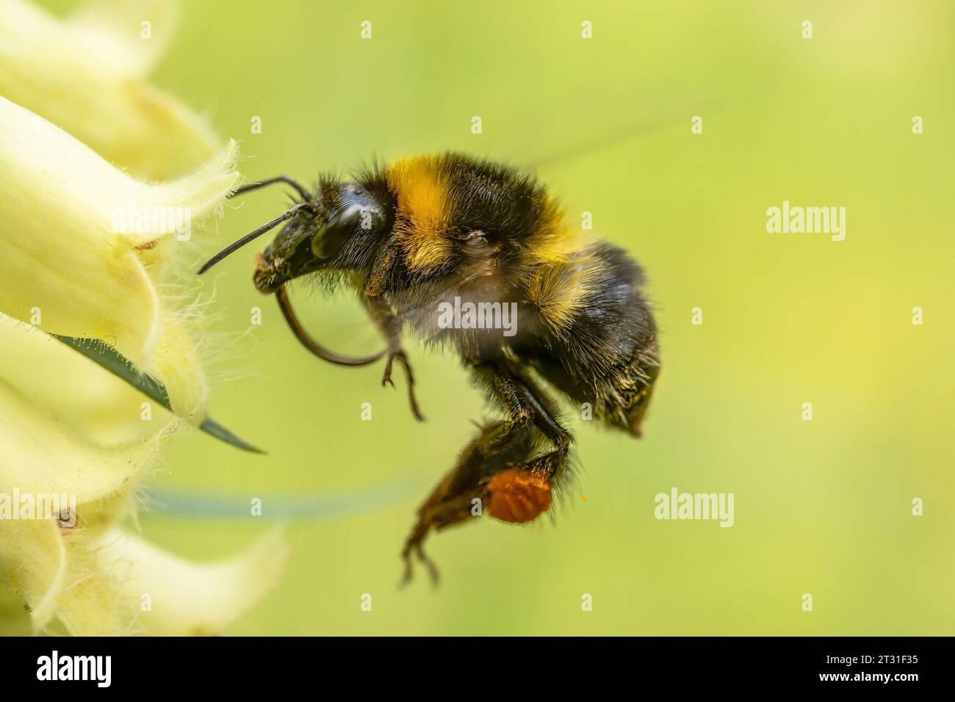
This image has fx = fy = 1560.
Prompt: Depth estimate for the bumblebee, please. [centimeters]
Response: 5.4 cm.

